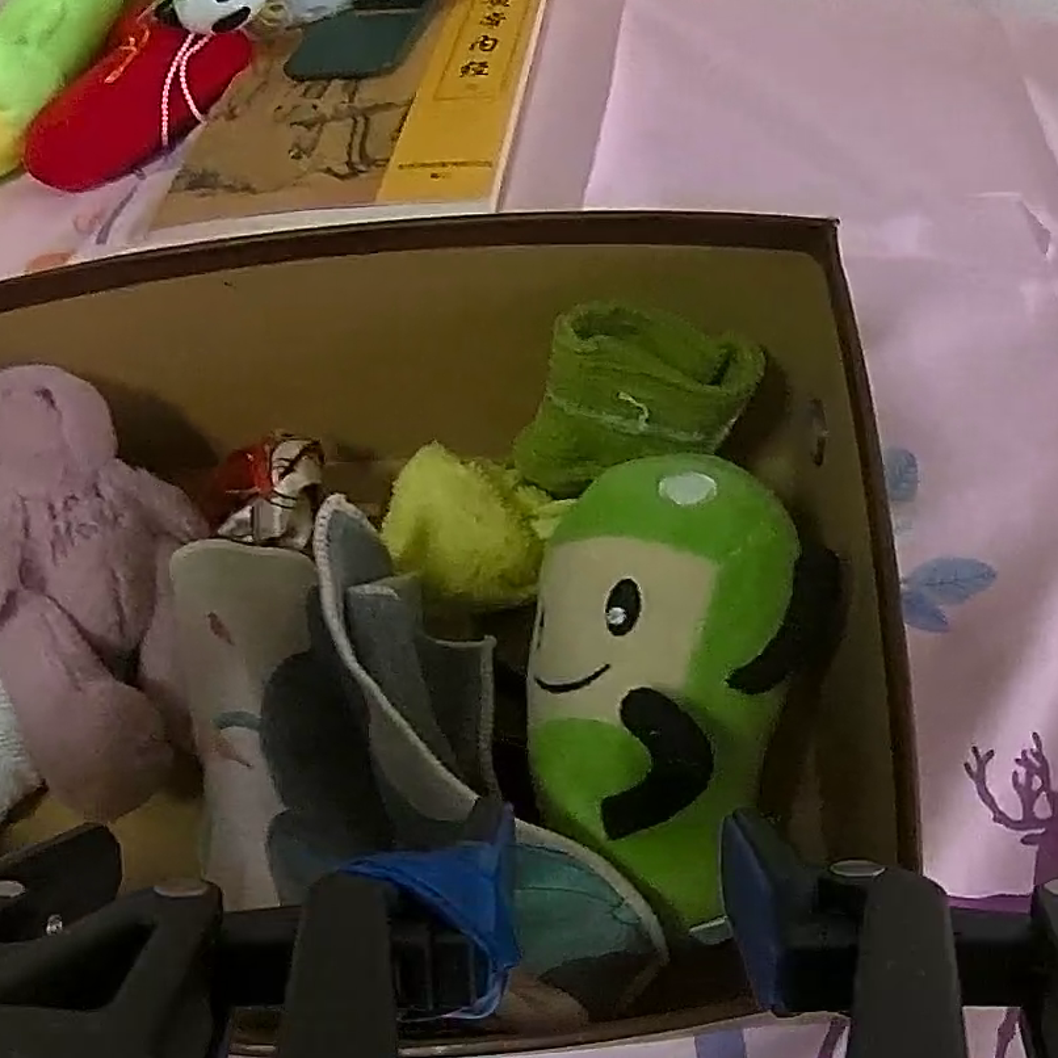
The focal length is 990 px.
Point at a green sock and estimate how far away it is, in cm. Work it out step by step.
Pixel: (641, 383)
Endpoints: (546, 382), (720, 440)
Size in pixels = √((720 − 546)² + (440 − 382)²) = 183 px
Physical size ≈ 5.6 cm
Distance from the camera = focal length × physical size ÷ size in pixels = 990 × 5.6 ÷ 183 = 30.3 cm
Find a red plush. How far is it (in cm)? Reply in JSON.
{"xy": [152, 88], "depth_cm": 47.2}
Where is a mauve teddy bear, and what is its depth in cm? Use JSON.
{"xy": [57, 562], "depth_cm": 27.4}
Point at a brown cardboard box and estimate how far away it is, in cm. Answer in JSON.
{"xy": [393, 336], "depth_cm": 31.0}
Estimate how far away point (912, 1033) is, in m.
0.065
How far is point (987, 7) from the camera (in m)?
0.527
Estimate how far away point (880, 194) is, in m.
0.436
